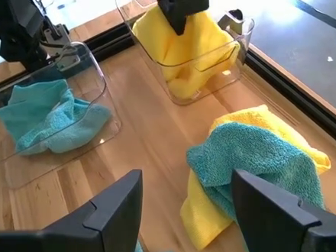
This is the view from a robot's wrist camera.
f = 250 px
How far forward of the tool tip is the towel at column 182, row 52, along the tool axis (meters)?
0.34 m.
